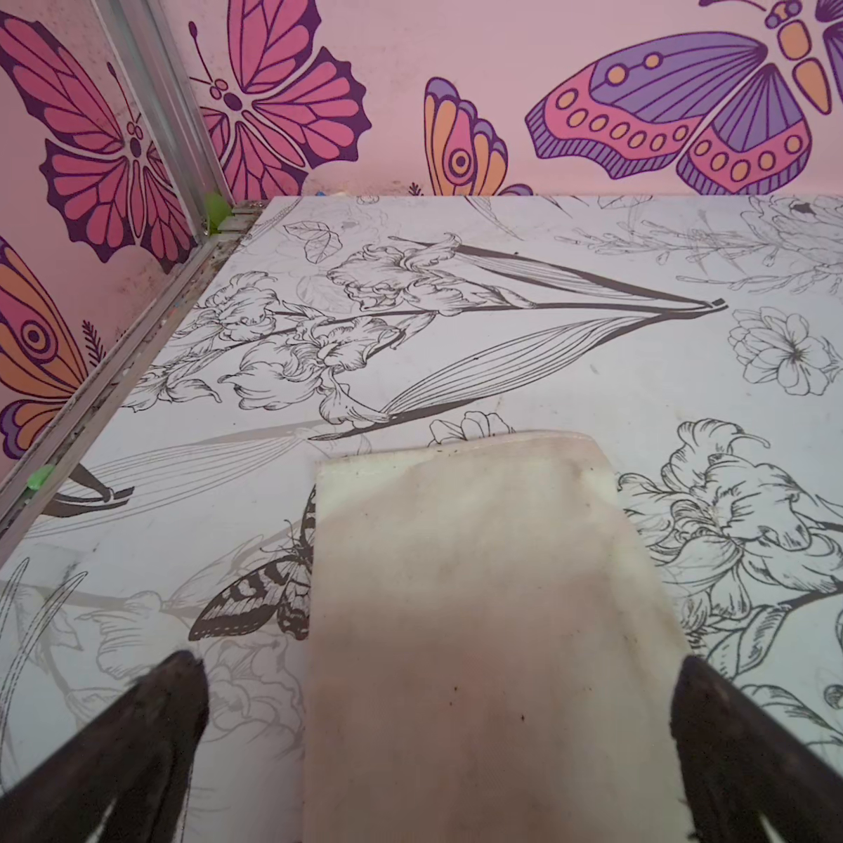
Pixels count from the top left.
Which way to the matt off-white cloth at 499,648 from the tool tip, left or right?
right

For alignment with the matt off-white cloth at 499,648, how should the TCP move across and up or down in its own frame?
right: 2.1 centimetres and down: 4.9 centimetres

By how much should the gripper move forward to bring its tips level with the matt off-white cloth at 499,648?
4.5 centimetres

